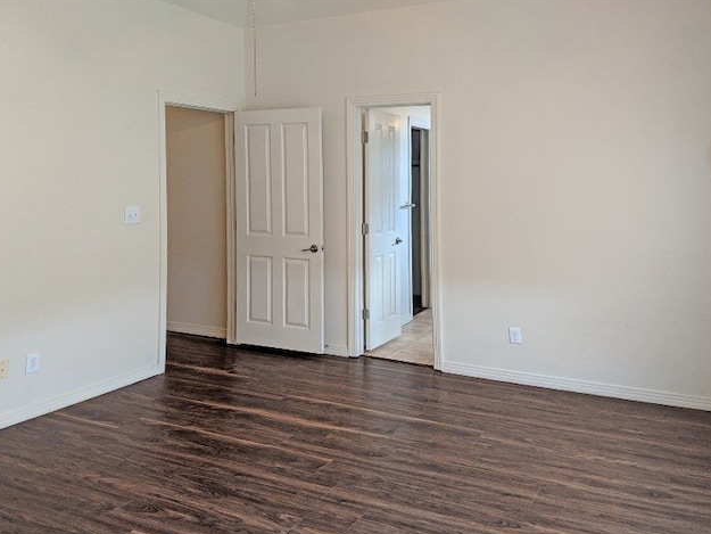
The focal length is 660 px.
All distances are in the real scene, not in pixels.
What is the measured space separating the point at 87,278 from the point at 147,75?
1.50 metres

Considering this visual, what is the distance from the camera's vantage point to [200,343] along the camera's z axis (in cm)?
585

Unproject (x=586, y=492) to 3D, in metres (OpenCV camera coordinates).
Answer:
(1.04, 1.02, 2.96)

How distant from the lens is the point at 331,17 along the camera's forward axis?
5158 millimetres

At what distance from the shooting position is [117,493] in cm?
296

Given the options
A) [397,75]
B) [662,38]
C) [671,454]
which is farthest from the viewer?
[397,75]

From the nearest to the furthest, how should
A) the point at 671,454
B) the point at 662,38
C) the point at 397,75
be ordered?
the point at 671,454, the point at 662,38, the point at 397,75

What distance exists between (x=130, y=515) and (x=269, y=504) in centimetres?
58

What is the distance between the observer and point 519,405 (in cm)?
419

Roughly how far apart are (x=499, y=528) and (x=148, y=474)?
1.66 m

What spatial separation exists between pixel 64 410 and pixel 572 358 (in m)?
3.35

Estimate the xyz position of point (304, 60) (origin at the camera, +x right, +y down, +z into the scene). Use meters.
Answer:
(-0.42, -1.68, 5.34)

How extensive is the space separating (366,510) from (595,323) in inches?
92.1

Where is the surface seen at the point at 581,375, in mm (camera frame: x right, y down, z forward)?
(1544, 737, 4475)

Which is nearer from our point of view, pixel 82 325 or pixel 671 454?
pixel 671 454

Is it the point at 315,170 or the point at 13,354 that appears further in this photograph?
the point at 315,170

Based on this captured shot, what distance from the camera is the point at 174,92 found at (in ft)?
16.0

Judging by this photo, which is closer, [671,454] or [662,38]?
[671,454]

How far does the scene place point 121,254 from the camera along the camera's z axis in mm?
4545

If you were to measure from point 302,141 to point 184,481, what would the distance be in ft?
9.78

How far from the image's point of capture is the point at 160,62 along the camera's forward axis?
15.6ft

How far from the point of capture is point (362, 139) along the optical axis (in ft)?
17.6

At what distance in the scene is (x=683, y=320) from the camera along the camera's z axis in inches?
163
